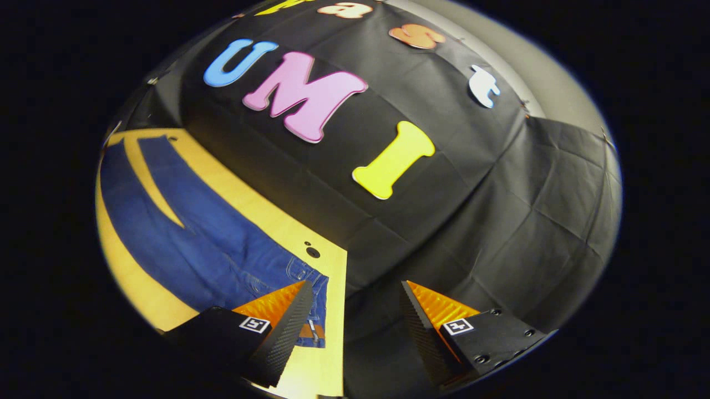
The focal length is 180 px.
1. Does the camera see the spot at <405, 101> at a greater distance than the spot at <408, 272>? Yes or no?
No
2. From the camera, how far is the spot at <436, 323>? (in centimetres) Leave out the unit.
6.8
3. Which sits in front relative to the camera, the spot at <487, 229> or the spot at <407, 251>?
spot at <487, 229>
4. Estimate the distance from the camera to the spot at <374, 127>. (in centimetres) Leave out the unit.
52.1
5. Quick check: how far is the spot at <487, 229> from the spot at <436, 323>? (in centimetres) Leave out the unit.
74.3
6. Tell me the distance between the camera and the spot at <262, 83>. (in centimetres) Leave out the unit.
41.1
